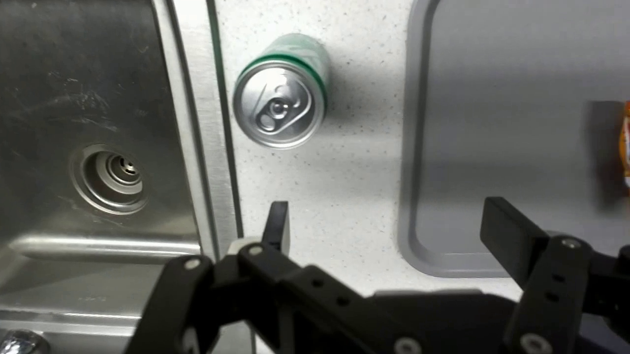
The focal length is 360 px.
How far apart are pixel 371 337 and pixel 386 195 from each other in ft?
0.938

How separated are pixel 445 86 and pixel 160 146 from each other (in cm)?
37.4

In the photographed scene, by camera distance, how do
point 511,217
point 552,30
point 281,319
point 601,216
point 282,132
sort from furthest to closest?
point 601,216 → point 552,30 → point 282,132 → point 511,217 → point 281,319

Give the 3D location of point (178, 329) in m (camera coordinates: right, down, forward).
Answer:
(-0.031, 0.035, 0.081)

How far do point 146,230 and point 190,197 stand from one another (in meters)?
0.224

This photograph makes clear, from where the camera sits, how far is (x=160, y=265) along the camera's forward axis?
534 millimetres

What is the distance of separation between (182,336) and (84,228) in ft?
1.894

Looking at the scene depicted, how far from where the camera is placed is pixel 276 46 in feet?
0.765

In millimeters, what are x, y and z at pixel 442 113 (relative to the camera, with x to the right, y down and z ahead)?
(107, -51, 308)

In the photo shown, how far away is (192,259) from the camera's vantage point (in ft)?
0.356

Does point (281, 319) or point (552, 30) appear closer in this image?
point (281, 319)

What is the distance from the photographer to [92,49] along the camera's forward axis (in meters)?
0.430

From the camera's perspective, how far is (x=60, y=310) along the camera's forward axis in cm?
48.6

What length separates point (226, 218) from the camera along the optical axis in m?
0.372

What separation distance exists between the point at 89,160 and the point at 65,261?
0.538ft

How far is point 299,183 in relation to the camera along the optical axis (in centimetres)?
35.1

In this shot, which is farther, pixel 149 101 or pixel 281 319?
pixel 149 101

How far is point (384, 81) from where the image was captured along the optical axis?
30.0cm

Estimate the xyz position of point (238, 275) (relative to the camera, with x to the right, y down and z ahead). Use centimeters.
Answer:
(-2.4, 3.1, 11.0)

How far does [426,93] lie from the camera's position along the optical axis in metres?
0.299

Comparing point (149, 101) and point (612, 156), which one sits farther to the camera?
point (149, 101)

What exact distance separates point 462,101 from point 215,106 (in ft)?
0.695

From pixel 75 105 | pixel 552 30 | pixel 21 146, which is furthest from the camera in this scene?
pixel 21 146
